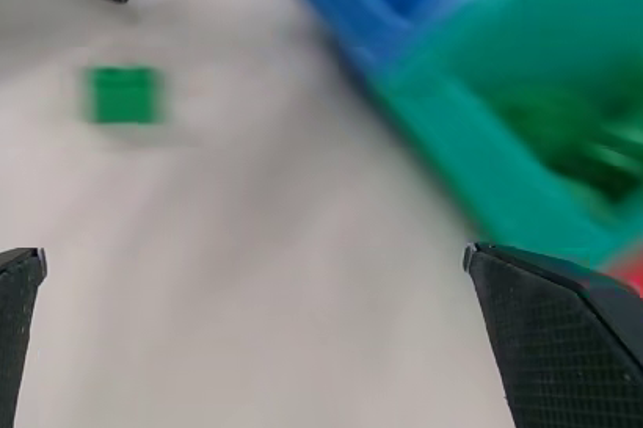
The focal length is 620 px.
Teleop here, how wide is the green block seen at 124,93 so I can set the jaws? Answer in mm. 30 millimeters.
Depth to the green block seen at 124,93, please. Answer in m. 0.273 meters.
